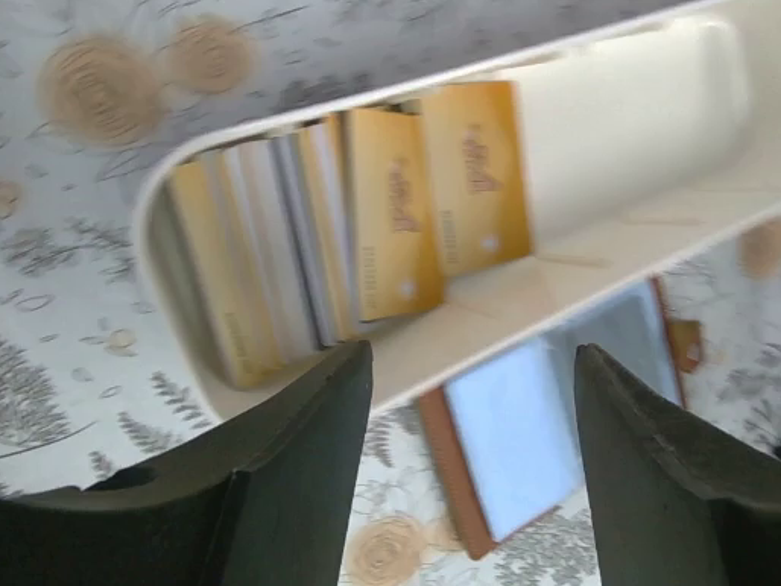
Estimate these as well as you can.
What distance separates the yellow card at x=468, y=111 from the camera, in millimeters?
That's 295 mm.
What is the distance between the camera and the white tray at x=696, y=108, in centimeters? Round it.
Depth: 37 cm.
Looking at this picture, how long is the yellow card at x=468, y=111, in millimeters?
Looks like 84 mm.
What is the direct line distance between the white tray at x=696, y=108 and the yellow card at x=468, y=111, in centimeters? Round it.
Roughly 15 cm in a straight line.
